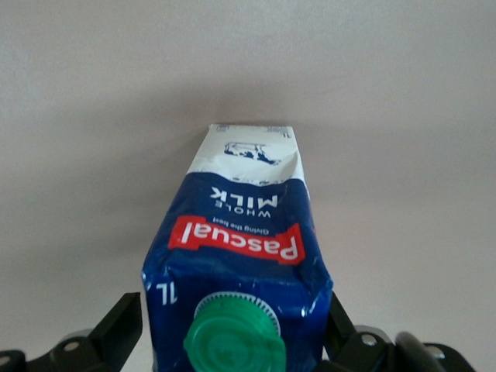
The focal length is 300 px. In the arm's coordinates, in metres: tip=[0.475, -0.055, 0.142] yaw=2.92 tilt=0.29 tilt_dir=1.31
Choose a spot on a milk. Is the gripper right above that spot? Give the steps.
Milk: pixel (240, 232)
Where the gripper would land: (238, 190)
Offset right in the picture: about 0.007 m
Offset up in the picture: about 0.050 m (measured in the arm's xy plane; from this camera angle, the point appears below the landing spot)
Picture right, in the arm's axes = (cos(yaw), sin(yaw)) = (cos(2.92), sin(2.92)) = (-0.976, 0.220)
Picture up, in the arm's axes = (-sin(yaw), cos(yaw)) = (-0.220, -0.976)
Move = offset right * picture right + offset up * picture up = 0.007 * (-0.976, 0.220) + 0.050 * (-0.220, -0.976) = (-0.018, -0.047) m
Goal = tip + move = (0.475, -0.055) + (-0.018, -0.047) = (0.457, -0.102) m
Length of the move = sqrt((-0.018)^2 + (-0.047)^2) = 0.050 m
Lined up (within 0.02 m)? 0.050 >= 0.02, so no
